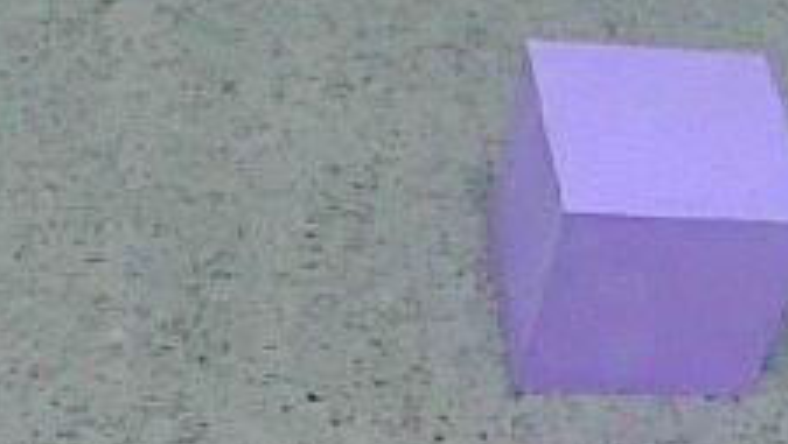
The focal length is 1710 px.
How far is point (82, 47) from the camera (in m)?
0.475
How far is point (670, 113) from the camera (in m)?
0.402
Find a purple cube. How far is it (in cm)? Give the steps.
Position in the image: (653, 194)
Endpoints: (646, 389), (666, 51)
Size in pixels = sqrt((666 - 646)^2 + (389 - 51)^2) = 339 px
Real size: about 8.2 cm
Distance = focal length * real size / size in pixels = 1710 * 8.2 / 339 = 41.4 cm
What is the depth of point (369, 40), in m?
0.498
